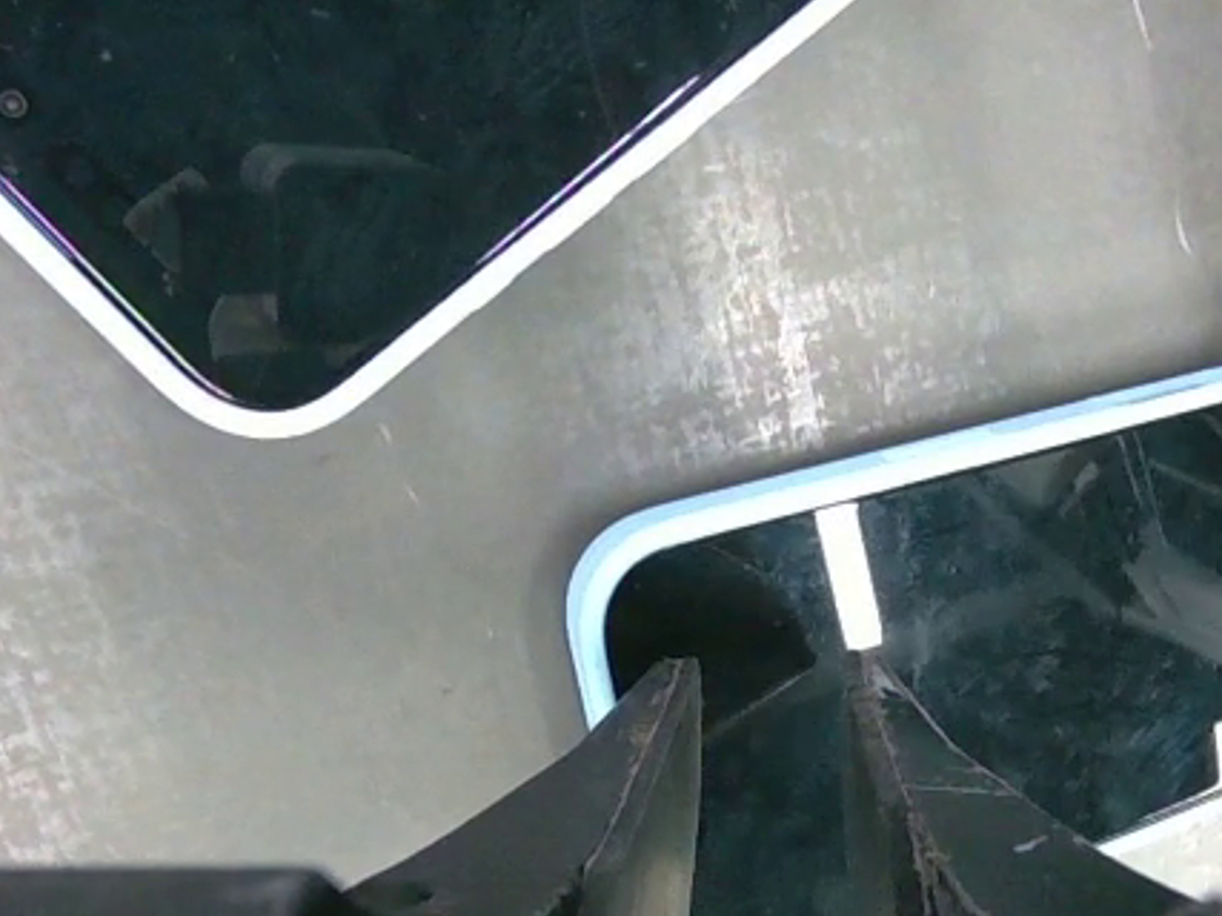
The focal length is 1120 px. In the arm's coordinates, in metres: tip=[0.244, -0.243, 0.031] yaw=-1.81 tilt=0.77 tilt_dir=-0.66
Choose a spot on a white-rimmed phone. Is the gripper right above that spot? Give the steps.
White-rimmed phone: at (276, 107)
Where the gripper would land: (744, 666)
Gap right in the picture ≈ -0.054 m
Gap up in the picture ≈ 0.071 m
Picture right, in the arm's axes = (cos(yaw), sin(yaw)) = (cos(-1.81), sin(-1.81)) = (-0.237, -0.972)
Picture up, in the arm's axes = (-sin(yaw), cos(yaw)) = (0.972, -0.237)
Move = gap right * picture right + gap up * picture up = -0.054 * (-0.237, -0.972) + 0.071 * (0.972, -0.237) = (0.082, 0.036) m
New position = tip + move = (0.244, -0.243) + (0.082, 0.036) = (0.326, -0.207) m
Distance to move = sqrt(0.082^2 + 0.036^2) = 0.090 m
Lined up (within 0.02 m)? 0.090 >= 0.02, so no
